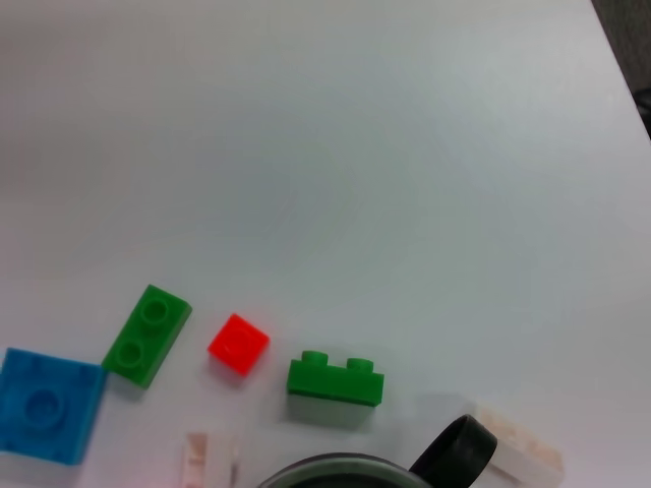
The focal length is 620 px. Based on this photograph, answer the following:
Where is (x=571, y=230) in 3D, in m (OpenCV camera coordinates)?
(0.097, -0.007, 0.240)

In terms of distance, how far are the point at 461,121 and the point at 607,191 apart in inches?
2.49

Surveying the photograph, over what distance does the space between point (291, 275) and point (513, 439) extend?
0.095 metres

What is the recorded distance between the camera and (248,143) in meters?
0.246

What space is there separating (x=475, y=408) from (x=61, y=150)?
18.3cm

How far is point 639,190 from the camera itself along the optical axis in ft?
0.806

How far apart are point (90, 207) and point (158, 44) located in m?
0.076

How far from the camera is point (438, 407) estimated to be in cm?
21.8

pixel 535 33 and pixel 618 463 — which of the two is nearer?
pixel 618 463

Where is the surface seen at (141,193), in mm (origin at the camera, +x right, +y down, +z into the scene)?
(-68, -21, 238)

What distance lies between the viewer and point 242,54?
259mm

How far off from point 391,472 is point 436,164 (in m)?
0.122

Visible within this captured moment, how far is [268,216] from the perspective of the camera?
237mm

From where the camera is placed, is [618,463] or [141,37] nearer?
[618,463]

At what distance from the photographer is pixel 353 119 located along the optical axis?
0.824 feet

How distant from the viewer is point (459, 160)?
24.7cm

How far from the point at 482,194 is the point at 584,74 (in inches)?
2.82

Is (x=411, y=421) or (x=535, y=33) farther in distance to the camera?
(x=535, y=33)

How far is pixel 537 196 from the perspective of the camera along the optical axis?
0.243 metres

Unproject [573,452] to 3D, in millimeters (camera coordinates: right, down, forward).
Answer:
(87, 70, 215)

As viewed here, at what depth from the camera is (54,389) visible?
0.206 meters
